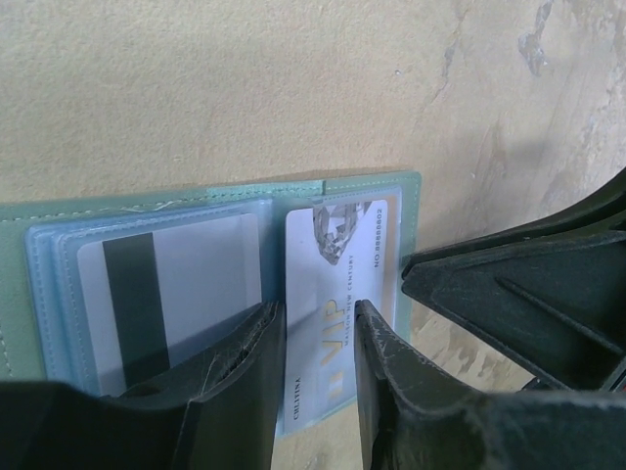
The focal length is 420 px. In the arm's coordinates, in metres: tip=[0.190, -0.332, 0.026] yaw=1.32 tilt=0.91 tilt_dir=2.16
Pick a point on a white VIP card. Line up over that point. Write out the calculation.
White VIP card: at (341, 242)
Going straight down, the gripper lands at: (296, 299)
Error right in the picture ≈ 0.021 m
Error up in the picture ≈ 0.019 m
Picture right, in the arm's axes = (cos(yaw), sin(yaw)) = (cos(1.32), sin(1.32)) = (0.248, 0.969)
Picture up, in the arm's axes = (-sin(yaw), cos(yaw)) = (-0.969, 0.248)
Move = error right × picture right + error up × picture up = 0.021 × (0.248, 0.969) + 0.019 × (-0.969, 0.248) = (-0.013, 0.025) m
New position = tip + move = (0.190, -0.332) + (-0.013, 0.025) = (0.177, -0.307) m
Distance to move = √((-0.013)² + 0.025²) = 0.028 m
Already lined up (within 0.02 m)? 0.028 ≥ 0.02, so no
